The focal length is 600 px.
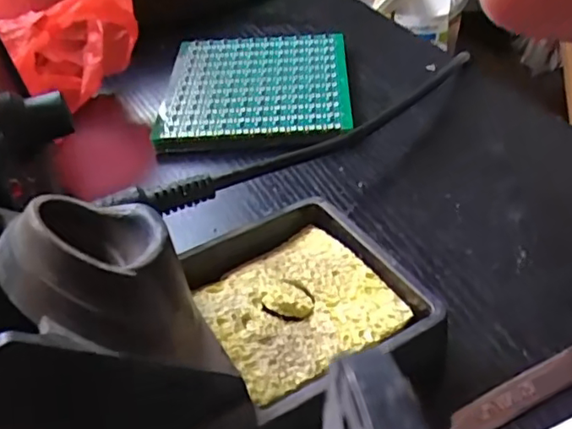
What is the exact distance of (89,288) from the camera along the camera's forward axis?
4.75 inches

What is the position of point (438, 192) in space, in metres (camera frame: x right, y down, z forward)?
(0.063, -0.009, 0.246)

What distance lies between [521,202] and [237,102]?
0.144 m

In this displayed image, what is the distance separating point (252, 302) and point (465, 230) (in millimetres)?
93

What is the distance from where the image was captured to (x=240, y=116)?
0.291m

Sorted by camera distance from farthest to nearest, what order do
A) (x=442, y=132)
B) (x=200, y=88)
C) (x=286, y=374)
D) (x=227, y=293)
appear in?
(x=200, y=88)
(x=442, y=132)
(x=227, y=293)
(x=286, y=374)

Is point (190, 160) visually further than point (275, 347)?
Yes

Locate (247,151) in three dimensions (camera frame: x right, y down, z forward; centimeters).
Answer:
(-1.8, -3.0, 28.3)

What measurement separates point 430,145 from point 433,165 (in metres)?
0.014

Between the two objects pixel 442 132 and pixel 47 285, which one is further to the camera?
pixel 442 132

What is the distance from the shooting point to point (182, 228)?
0.670 ft

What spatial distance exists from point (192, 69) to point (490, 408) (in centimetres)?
24.0

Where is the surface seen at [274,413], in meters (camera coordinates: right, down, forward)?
(-0.003, 0.049, 0.148)

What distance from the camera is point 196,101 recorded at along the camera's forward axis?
305 mm

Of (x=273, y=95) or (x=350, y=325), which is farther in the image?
(x=273, y=95)

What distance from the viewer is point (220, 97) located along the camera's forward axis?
307 millimetres

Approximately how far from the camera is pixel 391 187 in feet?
0.829

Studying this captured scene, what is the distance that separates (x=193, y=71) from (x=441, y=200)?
0.539 feet

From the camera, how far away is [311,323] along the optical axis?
0.179 meters

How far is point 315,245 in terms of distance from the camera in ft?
0.670

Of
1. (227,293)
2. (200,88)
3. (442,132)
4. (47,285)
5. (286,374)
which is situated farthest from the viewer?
(200,88)

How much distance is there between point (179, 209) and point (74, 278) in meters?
0.083

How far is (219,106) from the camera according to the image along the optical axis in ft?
0.982
